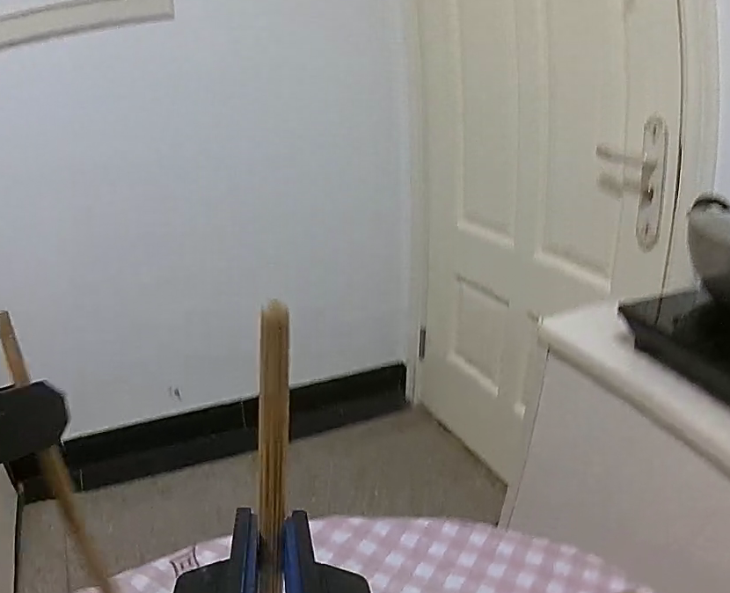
1. what is distance between pixel x=129, y=162 and pixel x=703, y=382
Give it in feet. A rough figure will do.
Approximately 4 feet.
2. what is distance between pixel x=155, y=237 and pixel x=249, y=40
Give it in feet. A rough figure will do.
Approximately 2 feet.
3. what is distance between pixel x=584, y=574 and pixel x=373, y=482
Give it in feet. A rough figure will do.
Approximately 4 feet.
4. Which one is closer to the lens, pixel x=584, y=574 or pixel x=249, y=40, in this image?
It looks like pixel x=584, y=574 is nearer.
5. Out of pixel x=193, y=308 and pixel x=129, y=162, which one is the farther away?
That would be pixel x=193, y=308.
6. Can you tell me whether pixel x=703, y=382 or pixel x=373, y=482 is closer to the camera?
Pixel x=703, y=382 sits closer.
7. Depth to pixel x=155, y=237, please. Give it in feet. A rough figure will do.
Around 5 feet.
